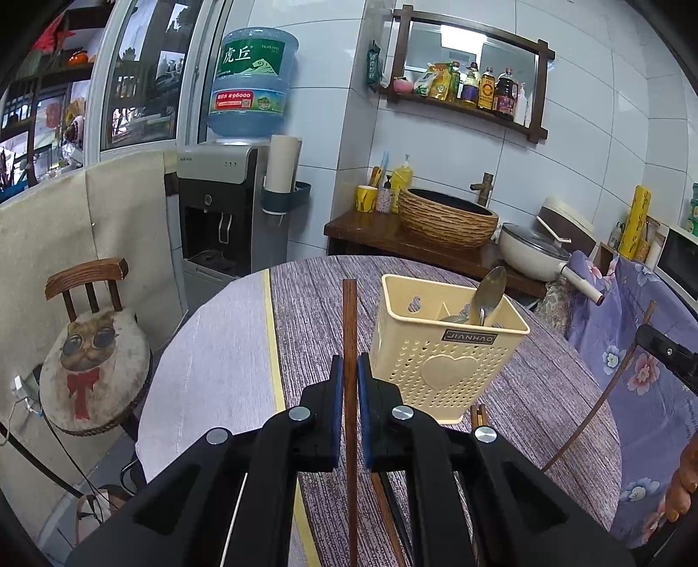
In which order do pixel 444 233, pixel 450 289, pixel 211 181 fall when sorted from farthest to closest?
pixel 444 233
pixel 211 181
pixel 450 289

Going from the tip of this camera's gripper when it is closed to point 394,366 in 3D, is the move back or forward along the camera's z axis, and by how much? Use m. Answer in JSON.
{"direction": "forward", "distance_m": 0.095}

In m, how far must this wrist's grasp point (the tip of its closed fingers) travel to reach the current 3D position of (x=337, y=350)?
0.24

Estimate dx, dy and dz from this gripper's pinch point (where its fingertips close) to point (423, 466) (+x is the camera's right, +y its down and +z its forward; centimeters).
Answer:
(1.8, 0.6, -7.9)

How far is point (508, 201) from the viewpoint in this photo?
3.316 ft

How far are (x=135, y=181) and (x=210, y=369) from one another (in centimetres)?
69.0

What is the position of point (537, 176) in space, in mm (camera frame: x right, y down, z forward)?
(851, -527, 908)

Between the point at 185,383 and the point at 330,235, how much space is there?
27.03 inches

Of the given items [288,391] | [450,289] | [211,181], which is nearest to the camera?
[450,289]

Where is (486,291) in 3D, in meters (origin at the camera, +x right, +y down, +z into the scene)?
(0.141, -0.002, 0.250)

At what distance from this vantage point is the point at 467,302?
26.5cm

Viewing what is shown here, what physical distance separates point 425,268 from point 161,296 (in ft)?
2.94

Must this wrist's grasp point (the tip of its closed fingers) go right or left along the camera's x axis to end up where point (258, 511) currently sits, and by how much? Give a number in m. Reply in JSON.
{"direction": "left", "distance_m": 0.018}

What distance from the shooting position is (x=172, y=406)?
23.6cm

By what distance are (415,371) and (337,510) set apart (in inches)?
5.97

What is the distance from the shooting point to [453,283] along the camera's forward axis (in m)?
0.62

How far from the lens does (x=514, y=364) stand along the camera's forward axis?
0.39 m

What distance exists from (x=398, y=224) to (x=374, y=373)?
32.26 inches

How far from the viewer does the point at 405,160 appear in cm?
108.4

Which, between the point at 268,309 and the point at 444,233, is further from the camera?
the point at 444,233

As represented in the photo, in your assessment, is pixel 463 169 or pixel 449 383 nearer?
pixel 449 383

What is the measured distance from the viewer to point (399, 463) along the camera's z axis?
0.06 meters

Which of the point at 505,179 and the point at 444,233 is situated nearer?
the point at 444,233

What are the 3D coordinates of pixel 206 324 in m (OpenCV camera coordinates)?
(-0.217, 0.048, 0.361)

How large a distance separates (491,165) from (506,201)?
0.17m

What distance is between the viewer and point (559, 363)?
0.40 meters

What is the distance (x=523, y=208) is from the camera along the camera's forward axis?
3.277 ft
